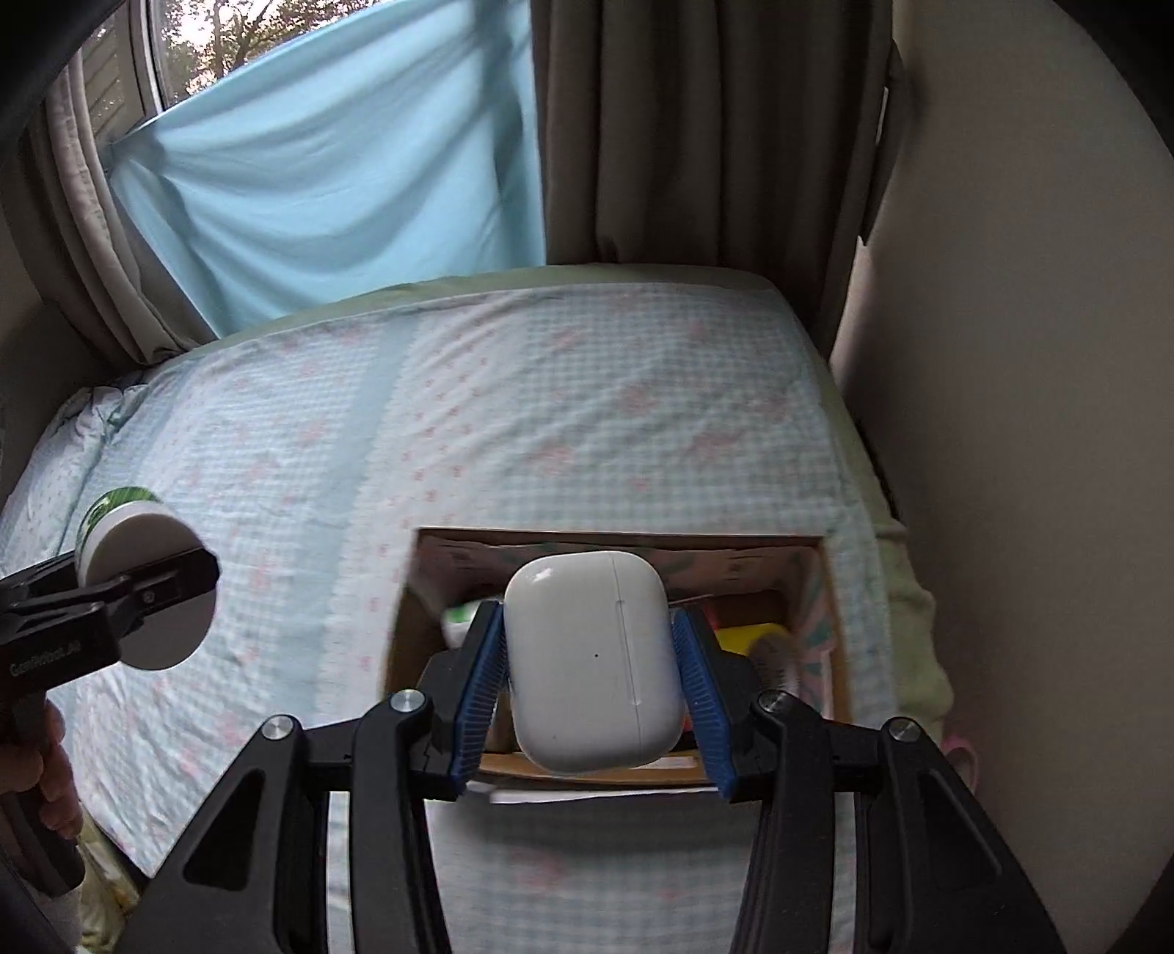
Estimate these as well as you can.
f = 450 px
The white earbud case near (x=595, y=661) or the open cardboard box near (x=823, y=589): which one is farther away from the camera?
the open cardboard box
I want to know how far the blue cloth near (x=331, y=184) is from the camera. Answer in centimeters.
approx. 69.5 centimeters
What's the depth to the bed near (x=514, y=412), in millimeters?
approx. 522 millimeters
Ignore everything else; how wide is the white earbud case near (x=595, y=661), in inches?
approx. 1.6 inches
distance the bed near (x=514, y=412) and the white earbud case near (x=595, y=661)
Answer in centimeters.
approx. 45.3 centimeters
